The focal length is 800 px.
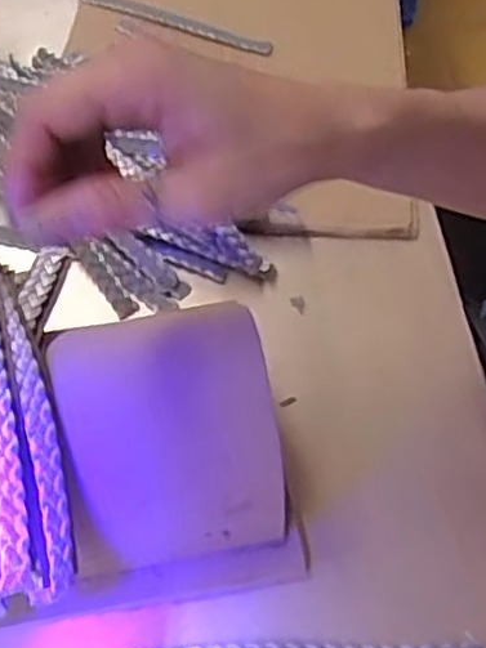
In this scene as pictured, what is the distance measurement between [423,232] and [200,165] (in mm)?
285

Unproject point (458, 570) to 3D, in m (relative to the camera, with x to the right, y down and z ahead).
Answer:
(0.108, 0.123, 0.424)

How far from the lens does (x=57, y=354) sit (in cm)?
36.0

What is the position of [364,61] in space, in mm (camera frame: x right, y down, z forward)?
(91, -199, 595)

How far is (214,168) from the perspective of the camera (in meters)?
0.268

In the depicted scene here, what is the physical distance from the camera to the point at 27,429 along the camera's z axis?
326mm

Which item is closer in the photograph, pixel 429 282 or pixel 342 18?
pixel 429 282

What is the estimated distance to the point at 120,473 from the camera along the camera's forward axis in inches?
14.13

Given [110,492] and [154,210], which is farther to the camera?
[110,492]

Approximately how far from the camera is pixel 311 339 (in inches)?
19.26

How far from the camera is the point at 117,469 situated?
359 mm

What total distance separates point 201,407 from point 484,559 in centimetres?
17.3

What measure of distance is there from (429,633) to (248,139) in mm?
267

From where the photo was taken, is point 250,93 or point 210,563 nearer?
point 250,93

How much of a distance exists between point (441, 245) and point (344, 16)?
0.226 m

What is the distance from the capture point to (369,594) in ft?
1.362

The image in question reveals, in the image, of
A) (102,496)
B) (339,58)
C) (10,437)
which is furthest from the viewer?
(339,58)

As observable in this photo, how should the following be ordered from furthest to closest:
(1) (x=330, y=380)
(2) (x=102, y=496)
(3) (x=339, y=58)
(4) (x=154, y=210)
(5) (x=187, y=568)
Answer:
1. (3) (x=339, y=58)
2. (1) (x=330, y=380)
3. (5) (x=187, y=568)
4. (2) (x=102, y=496)
5. (4) (x=154, y=210)

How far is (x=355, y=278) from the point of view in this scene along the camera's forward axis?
510 mm

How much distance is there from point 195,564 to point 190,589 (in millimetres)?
12

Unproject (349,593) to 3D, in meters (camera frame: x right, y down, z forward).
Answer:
(0.052, 0.133, 0.415)

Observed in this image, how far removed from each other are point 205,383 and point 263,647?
0.132 m

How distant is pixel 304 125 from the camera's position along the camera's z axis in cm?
28.2
